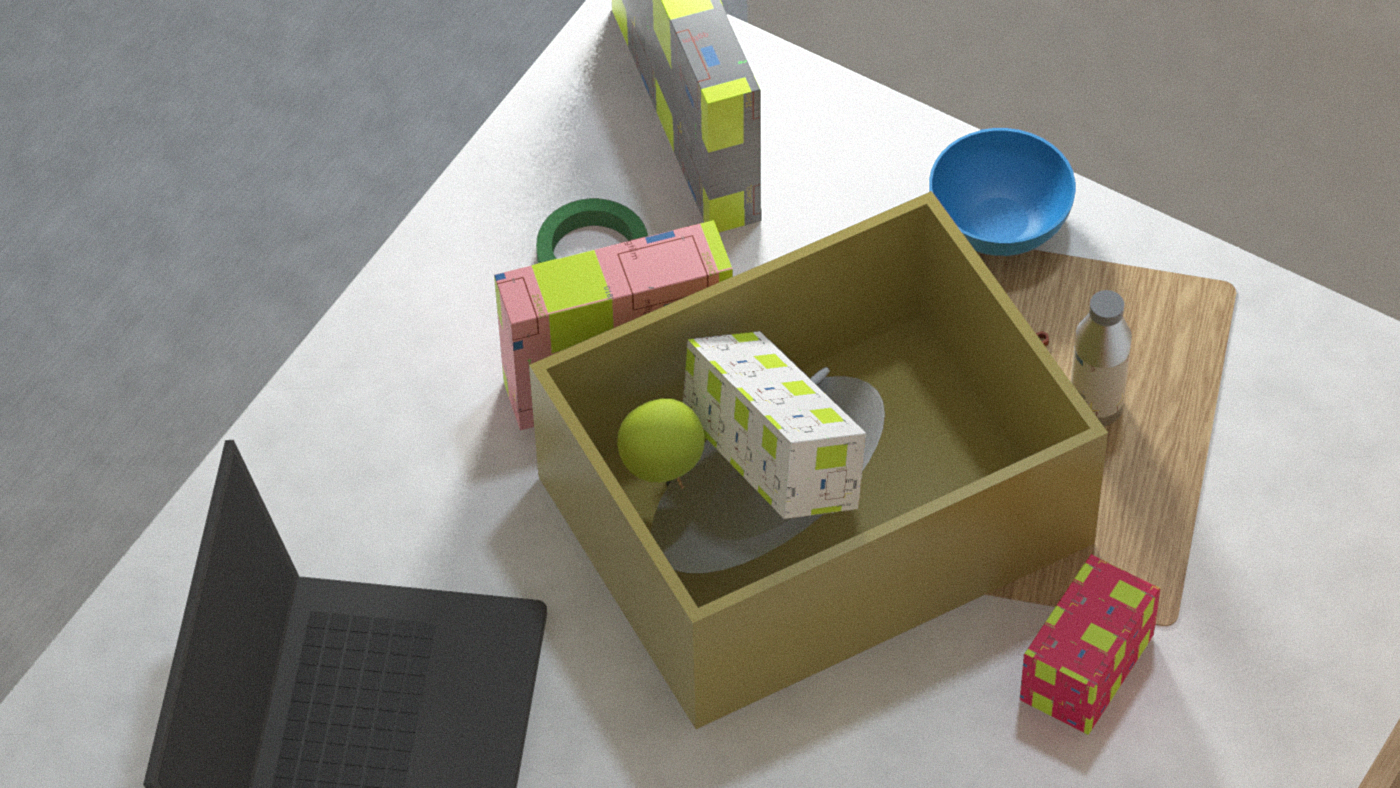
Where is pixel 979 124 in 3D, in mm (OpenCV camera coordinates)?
(298, -287, 4299)

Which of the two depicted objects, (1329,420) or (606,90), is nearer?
(1329,420)

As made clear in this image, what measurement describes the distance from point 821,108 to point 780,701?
665 millimetres

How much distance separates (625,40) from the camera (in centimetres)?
391.6

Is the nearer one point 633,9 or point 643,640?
point 643,640

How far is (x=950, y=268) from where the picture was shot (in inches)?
141.23

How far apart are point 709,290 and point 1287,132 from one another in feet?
2.579

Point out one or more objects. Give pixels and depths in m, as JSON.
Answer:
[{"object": "bowl", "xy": [1004, 189], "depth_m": 3.794}, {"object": "box", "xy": [1089, 644], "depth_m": 3.415}]

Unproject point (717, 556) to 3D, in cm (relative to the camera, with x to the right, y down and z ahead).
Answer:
(1.5, 14.0, 346.2)

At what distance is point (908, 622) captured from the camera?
3.504m

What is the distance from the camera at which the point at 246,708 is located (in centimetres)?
340.7

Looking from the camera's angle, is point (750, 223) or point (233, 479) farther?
point (750, 223)

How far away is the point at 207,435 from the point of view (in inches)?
188.95

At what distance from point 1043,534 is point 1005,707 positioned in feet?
0.512

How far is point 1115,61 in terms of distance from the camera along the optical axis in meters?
4.095

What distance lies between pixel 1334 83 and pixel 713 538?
859mm

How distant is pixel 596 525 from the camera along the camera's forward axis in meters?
3.489

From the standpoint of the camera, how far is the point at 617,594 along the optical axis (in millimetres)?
3521
